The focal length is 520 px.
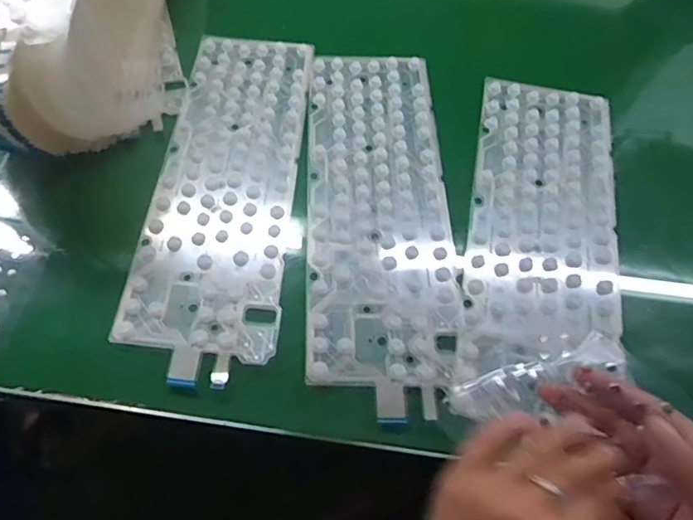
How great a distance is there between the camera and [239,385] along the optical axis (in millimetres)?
364

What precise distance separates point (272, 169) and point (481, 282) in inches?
7.98

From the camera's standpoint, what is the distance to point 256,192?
1.470 ft

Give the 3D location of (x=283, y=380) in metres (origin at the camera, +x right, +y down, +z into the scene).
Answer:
(-0.046, 0.086, 0.368)

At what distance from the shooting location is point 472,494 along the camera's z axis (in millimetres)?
269

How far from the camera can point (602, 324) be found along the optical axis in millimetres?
404

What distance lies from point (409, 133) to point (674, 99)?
61.5cm

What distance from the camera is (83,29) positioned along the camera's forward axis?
39.2cm

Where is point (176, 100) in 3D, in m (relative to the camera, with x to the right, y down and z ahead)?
(-0.168, -0.157, 0.493)

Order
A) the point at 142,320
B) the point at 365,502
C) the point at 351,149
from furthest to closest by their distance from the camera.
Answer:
the point at 365,502
the point at 351,149
the point at 142,320

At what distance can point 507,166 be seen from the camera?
0.481 metres

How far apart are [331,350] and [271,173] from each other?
0.172 m

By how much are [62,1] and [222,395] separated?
0.289 meters

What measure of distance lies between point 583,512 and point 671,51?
2.524 feet

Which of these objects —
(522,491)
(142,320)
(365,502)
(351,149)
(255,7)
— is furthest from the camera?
(255,7)

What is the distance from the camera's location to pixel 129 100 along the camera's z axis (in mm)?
457

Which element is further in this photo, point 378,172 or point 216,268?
point 378,172

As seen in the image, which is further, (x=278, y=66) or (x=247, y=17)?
(x=247, y=17)

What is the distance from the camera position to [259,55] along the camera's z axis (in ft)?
1.737

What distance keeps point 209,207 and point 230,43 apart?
21.1 cm

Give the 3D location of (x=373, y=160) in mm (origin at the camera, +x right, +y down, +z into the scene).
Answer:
(24, -91, 478)

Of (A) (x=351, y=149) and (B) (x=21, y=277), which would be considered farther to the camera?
(A) (x=351, y=149)

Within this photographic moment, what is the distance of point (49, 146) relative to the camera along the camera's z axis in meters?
0.410
